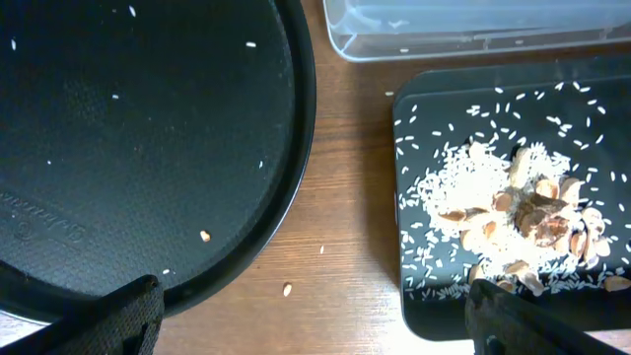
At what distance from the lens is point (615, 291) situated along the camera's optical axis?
0.26 m

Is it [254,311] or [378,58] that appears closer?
[378,58]

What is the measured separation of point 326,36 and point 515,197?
0.19m

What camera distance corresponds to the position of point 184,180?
0.841 feet

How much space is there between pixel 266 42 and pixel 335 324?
0.23 metres

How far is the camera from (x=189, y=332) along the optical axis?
274 millimetres

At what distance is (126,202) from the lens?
0.26 m

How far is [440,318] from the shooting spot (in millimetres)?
244

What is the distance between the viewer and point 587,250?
0.826ft

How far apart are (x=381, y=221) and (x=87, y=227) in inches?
9.54

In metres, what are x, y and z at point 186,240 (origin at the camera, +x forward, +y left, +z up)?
(0.262, 0.103, -0.052)

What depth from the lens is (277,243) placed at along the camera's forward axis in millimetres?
263

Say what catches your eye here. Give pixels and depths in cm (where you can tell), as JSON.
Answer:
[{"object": "large round black tray", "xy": [149, 118], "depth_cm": 25.1}, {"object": "flat black tray", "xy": [424, 287], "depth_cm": 26.1}, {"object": "clear tub", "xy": [473, 31]}]

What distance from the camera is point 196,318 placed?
0.893ft

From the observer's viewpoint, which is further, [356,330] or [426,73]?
[356,330]

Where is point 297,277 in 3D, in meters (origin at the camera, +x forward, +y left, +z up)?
(0.266, 0.013, -0.084)

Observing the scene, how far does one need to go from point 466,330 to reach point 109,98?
1.057 ft
